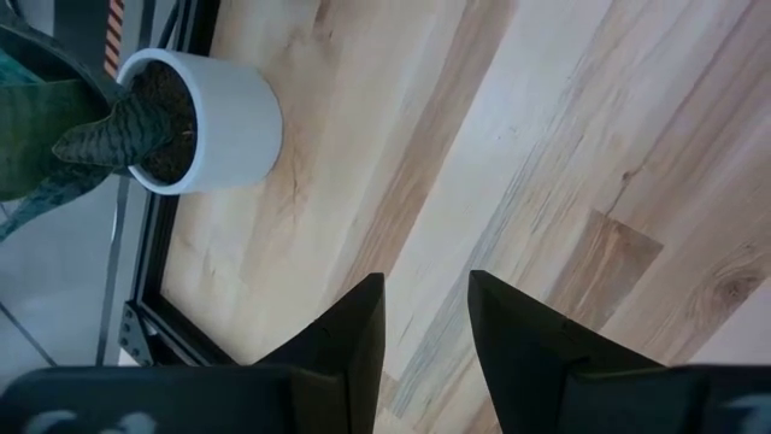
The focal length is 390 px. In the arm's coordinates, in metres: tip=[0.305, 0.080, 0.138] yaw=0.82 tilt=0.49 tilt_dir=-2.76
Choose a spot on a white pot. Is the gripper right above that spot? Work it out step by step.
White pot: pixel (234, 98)
Spot straight below the gripper: (512, 219)
Gap right in the image ~ -0.181 m
Gap up in the image ~ 0.081 m
Image right, in the arm's axes = (cos(yaw), sin(yaw)) = (cos(0.82), sin(0.82)) = (0.682, 0.731)
Image up, in the arm's axes = (-sin(yaw), cos(yaw)) = (-0.731, 0.682)
Move = gap right * image right + gap up * image up = -0.181 * (0.682, 0.731) + 0.081 * (-0.731, 0.682) = (-0.183, -0.077) m
Goal = tip + move = (0.305, 0.080) + (-0.183, -0.077) = (0.122, 0.003) m
Length of the move = sqrt((-0.183)**2 + (-0.077)**2) = 0.199 m
Lined up (within 0.02 m)? 0.199 >= 0.02, so no
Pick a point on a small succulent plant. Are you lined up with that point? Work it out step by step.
Small succulent plant: pixel (81, 130)
Spot straight below the gripper: (512, 219)
Gap right in the image ~ -0.181 m
Gap up in the image ~ 0.052 m
Image right, in the arm's axes = (cos(yaw), sin(yaw)) = (cos(0.82), sin(0.82)) = (0.682, 0.731)
Image up, in the arm's axes = (-sin(yaw), cos(yaw)) = (-0.731, 0.682)
Move = gap right * image right + gap up * image up = -0.181 * (0.682, 0.731) + 0.052 * (-0.731, 0.682) = (-0.161, -0.097) m
Goal = tip + move = (0.305, 0.080) + (-0.161, -0.097) = (0.144, -0.017) m
Length of the move = sqrt((-0.161)**2 + (-0.097)**2) = 0.188 m
Lined up (within 0.02 m)? 0.188 >= 0.02, so no
